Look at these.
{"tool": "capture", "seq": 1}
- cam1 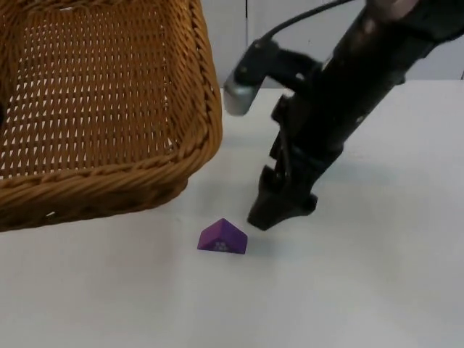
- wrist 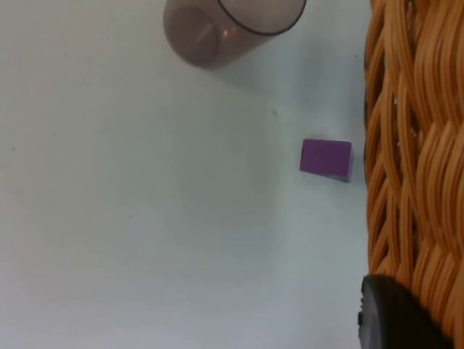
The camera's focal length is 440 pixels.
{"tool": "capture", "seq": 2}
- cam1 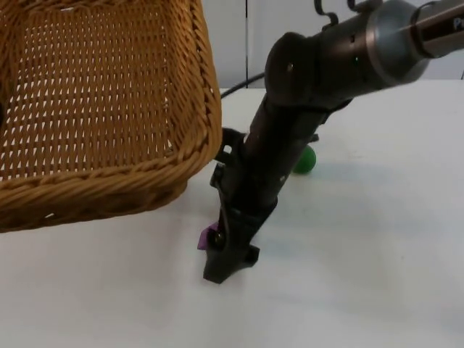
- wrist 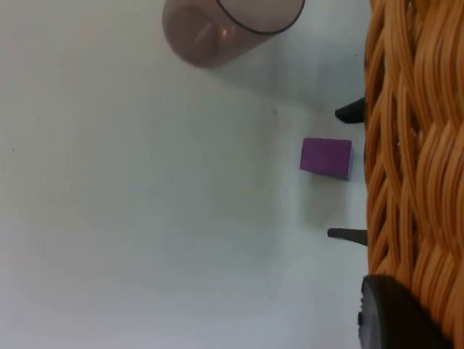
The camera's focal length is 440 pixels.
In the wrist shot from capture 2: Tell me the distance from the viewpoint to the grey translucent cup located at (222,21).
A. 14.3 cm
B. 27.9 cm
B.

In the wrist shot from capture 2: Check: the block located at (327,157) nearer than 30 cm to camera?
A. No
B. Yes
A.

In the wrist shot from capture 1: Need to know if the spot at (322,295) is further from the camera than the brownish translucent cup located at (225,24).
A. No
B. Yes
B.

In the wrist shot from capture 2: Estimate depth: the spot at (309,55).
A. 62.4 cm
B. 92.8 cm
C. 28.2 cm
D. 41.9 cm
D.

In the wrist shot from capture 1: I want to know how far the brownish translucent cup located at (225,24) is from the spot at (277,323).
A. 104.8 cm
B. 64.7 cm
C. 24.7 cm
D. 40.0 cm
C.

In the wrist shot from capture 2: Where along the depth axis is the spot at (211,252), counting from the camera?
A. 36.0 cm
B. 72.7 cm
A.

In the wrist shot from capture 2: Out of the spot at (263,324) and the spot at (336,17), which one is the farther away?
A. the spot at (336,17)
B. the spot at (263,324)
A.

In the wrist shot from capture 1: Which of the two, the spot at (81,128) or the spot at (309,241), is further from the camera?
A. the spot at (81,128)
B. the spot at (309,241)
B.

